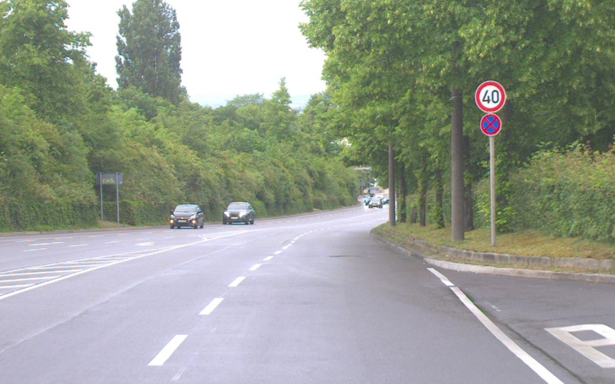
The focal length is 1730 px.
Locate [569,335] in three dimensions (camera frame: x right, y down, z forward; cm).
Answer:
(268, 146, 1769)

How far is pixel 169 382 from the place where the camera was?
13214 mm

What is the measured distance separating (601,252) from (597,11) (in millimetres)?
7232

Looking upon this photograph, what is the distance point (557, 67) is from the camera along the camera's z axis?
113 feet

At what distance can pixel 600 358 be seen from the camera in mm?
15286

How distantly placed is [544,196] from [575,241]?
12.5 ft

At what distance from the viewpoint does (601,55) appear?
3412 centimetres

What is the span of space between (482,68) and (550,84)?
61.4 inches

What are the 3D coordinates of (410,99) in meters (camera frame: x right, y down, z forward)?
(2.92, -2.58, 49.01)

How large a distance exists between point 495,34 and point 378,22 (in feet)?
8.06

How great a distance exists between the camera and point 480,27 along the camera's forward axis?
34409mm

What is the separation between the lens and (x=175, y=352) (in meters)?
15.9

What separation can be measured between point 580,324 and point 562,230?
14332 millimetres

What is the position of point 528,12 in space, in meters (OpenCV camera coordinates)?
(4.38, -3.54, 34.39)

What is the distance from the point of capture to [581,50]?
34535 millimetres

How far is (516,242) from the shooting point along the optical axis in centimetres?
3424

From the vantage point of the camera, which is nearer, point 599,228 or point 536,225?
point 599,228

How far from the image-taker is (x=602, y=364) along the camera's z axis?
48.1 feet

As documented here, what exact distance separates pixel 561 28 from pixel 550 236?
426 centimetres
